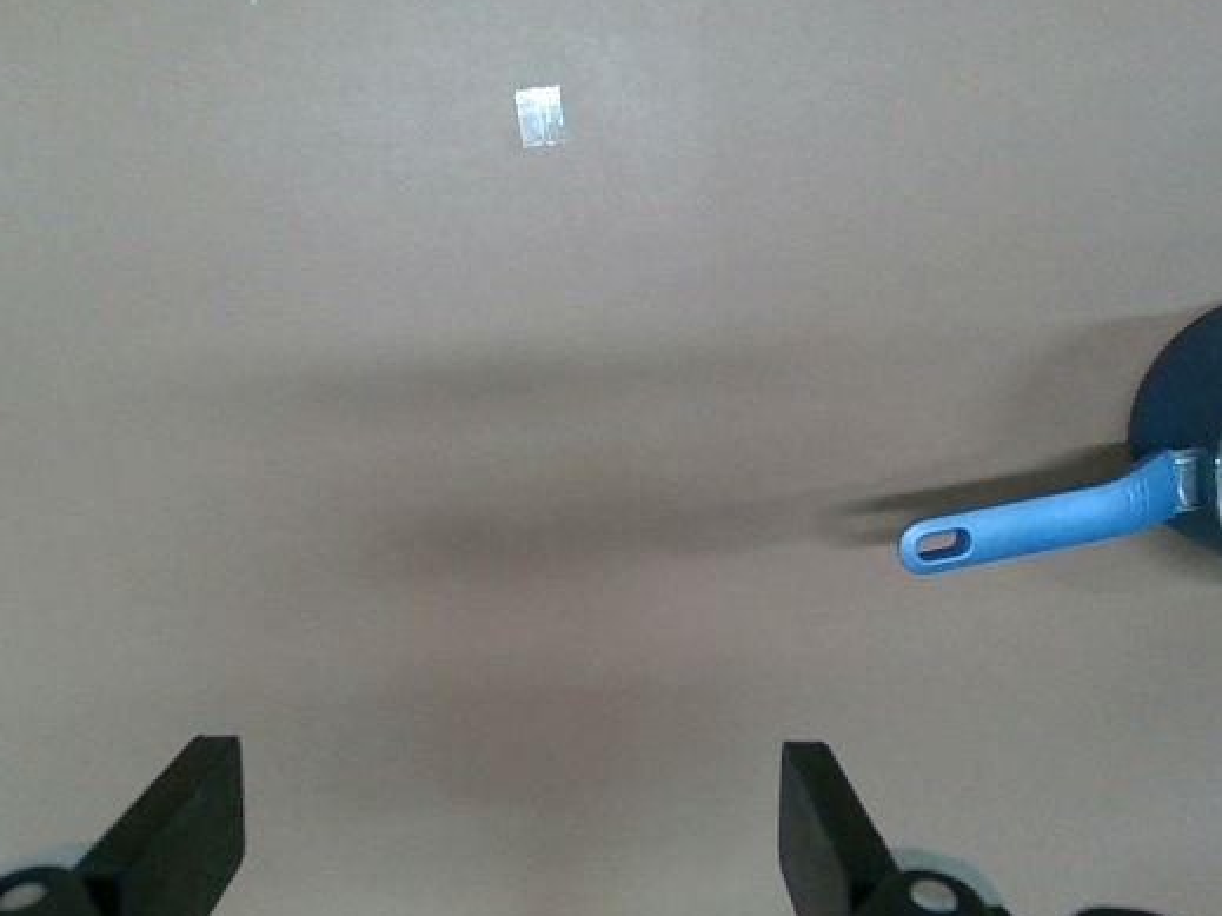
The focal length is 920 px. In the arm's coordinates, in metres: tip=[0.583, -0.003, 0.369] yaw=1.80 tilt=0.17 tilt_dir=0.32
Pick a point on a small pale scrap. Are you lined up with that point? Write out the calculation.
Small pale scrap: pixel (542, 118)
Spot straight below the gripper: (542, 354)
Gap right in the picture ≈ 0.004 m
Gap up in the picture ≈ 0.130 m
Picture right, in the arm's axes = (cos(yaw), sin(yaw)) = (cos(1.80), sin(1.80)) = (-0.227, 0.974)
Picture up, in the arm's axes = (-sin(yaw), cos(yaw)) = (-0.974, -0.227)
Move = gap right × picture right + gap up × picture up = 0.004 × (-0.227, 0.974) + 0.130 × (-0.974, -0.227) = (-0.128, -0.026) m
New position = tip + move = (0.583, -0.003) + (-0.128, -0.026) = (0.455, -0.029) m
Length of the move = √((-0.128)² + (-0.026)²) = 0.131 m
Lined up (within 0.02 m)? 0.131 ≥ 0.02, so no
